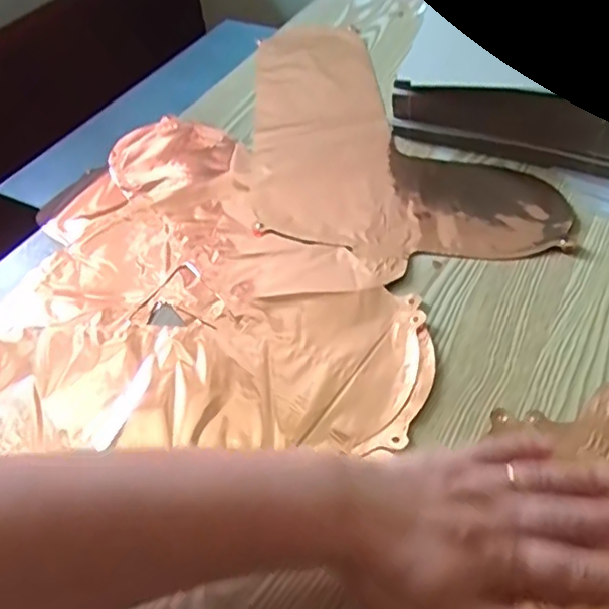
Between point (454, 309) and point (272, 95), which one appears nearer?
point (454, 309)

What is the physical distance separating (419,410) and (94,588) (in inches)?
8.06

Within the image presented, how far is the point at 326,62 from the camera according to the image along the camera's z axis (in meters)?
0.716

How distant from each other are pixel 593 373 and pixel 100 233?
39.3 cm

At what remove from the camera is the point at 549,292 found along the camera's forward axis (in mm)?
438

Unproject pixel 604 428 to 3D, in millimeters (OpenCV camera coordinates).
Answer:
(174, 72, 358)

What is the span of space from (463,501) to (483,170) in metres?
0.339

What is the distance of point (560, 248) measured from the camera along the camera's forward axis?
1.529 feet

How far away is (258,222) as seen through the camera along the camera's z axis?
1.676 feet

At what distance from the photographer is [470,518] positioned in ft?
0.968

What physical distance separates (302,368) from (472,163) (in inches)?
10.71

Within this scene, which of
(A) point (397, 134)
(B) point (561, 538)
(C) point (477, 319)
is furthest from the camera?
(A) point (397, 134)

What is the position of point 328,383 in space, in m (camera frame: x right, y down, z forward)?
(0.015, 0.051, 0.396)

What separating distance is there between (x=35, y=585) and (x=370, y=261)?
12.26 inches

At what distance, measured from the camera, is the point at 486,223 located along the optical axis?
0.497 meters

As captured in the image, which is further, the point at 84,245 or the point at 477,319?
the point at 84,245

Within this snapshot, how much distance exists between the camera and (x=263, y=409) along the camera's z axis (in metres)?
0.382

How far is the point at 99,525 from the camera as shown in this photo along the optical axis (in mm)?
250

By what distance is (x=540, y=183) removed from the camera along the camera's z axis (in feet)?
1.732

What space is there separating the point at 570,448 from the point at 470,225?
8.21 inches

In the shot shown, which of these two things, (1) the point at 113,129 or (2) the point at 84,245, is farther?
(1) the point at 113,129

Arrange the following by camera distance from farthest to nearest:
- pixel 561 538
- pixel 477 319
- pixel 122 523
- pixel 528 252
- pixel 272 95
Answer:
pixel 272 95 > pixel 528 252 > pixel 477 319 > pixel 561 538 > pixel 122 523

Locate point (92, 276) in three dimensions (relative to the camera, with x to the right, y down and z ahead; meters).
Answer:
(-0.170, -0.022, 0.498)
